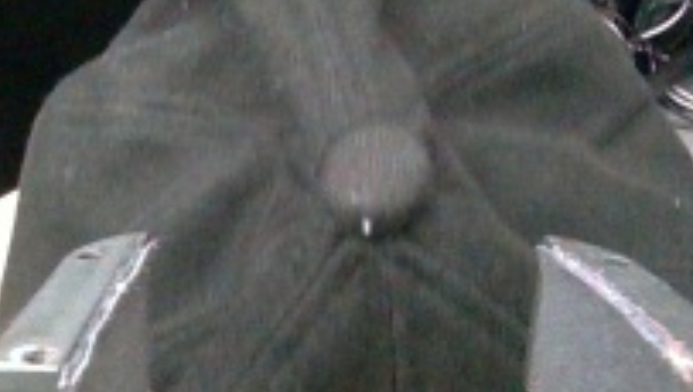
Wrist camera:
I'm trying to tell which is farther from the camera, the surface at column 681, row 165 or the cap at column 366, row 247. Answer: The farther one is the surface at column 681, row 165.
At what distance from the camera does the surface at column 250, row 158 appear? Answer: It's 16.1 cm away.
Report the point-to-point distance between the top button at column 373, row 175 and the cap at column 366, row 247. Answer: About 1.3 cm.
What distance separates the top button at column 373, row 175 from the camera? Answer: That's 13.2 cm.
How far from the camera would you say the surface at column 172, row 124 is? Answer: Somewhere near 17.4 cm.
